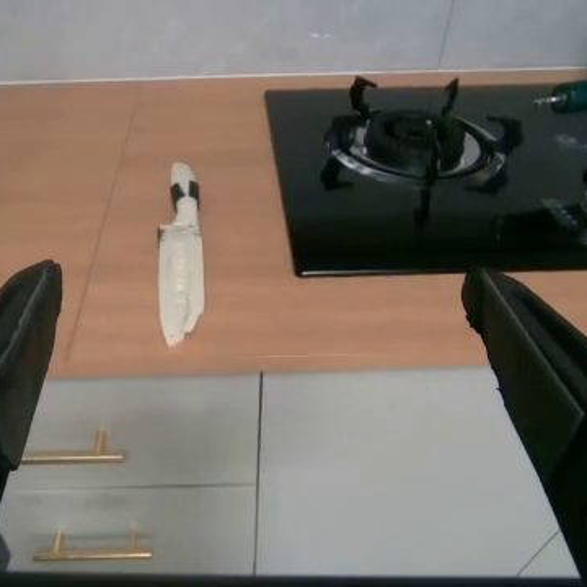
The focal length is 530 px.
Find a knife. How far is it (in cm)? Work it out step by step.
Position in the image: (181, 260)
Edges: (158, 255), (201, 255)
Span in pixels = 201 - 158 = 43 px
Physical span ≈ 3.9 cm
Depth = focal length × physical span / span in pixels = 530 × 3.9 / 43 = 48.1 cm
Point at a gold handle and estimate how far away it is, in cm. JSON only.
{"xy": [97, 555], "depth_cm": 66.0}
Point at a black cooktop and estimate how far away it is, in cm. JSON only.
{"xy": [499, 217], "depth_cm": 52.8}
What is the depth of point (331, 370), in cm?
43.4
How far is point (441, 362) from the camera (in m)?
0.42
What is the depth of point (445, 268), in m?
0.48
